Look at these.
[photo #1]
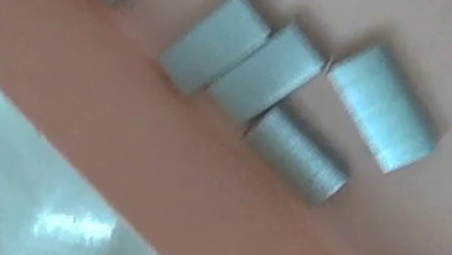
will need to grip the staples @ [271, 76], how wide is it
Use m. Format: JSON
{"value_m": 0.012}
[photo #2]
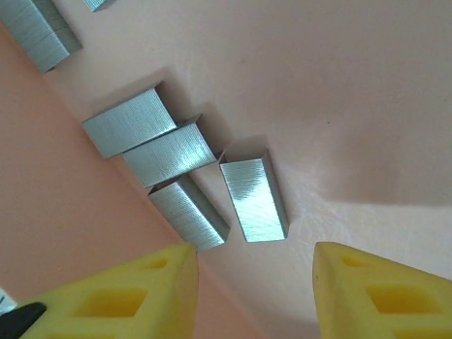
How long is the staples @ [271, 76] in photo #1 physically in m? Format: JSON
{"value_m": 0.027}
